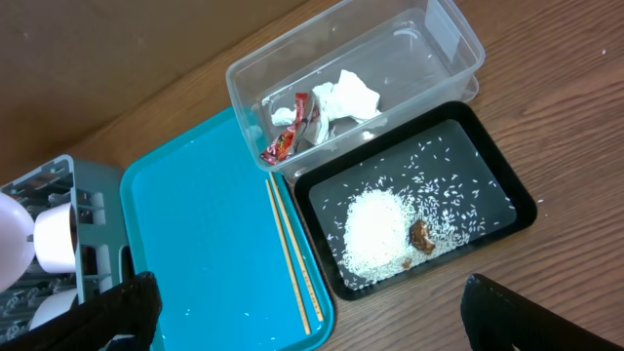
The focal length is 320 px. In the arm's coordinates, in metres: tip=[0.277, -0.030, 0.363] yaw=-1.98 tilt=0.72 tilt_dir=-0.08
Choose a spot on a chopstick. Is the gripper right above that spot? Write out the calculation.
Chopstick: at (276, 215)
Going straight down, the gripper lands at: (382, 262)
Offset right in the picture ~ -0.161 m
Offset up in the picture ~ 0.069 m
Picture right, in the arm's axes = (cos(yaw), sin(yaw)) = (cos(-1.98), sin(-1.98)) = (-0.398, -0.917)
Picture up, in the arm's axes = (-sin(yaw), cos(yaw)) = (0.917, -0.398)
Move = offset right * picture right + offset up * picture up = -0.161 * (-0.398, -0.917) + 0.069 * (0.917, -0.398) = (0.127, 0.120) m
Goal = tip + move = (0.277, -0.030) + (0.127, 0.120) = (0.404, 0.090) m
Distance to move = sqrt(0.127**2 + 0.120**2) = 0.175 m
Lined up (within 0.02 m)? 0.175 >= 0.02, so no
